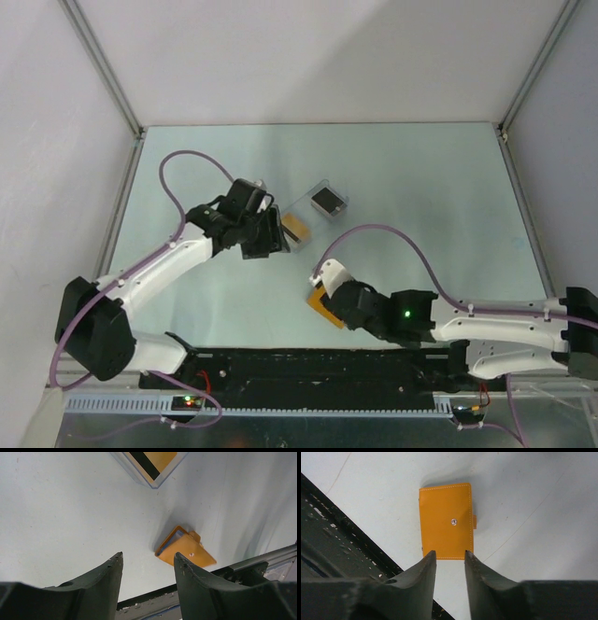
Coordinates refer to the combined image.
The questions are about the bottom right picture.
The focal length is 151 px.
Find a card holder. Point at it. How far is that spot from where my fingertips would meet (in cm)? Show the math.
Where the fingertips would meet: at (450, 554), depth: about 14.9 cm
Card holder: at (446, 520), depth: about 20.8 cm
Forward = object depth - fingertip depth = 20.8 - 14.9 = 5.9 cm
Right of the fingertips: about -0.5 cm
Down from the fingertips: about -4.0 cm
Total distance = sqrt(forward^2 + right^2 + down^2) = sqrt(5.9^2 + (-0.5)^2 + (-4.0)^2) = 7.1 cm
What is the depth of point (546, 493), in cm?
27.2
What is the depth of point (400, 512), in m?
0.226
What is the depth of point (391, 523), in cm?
22.5
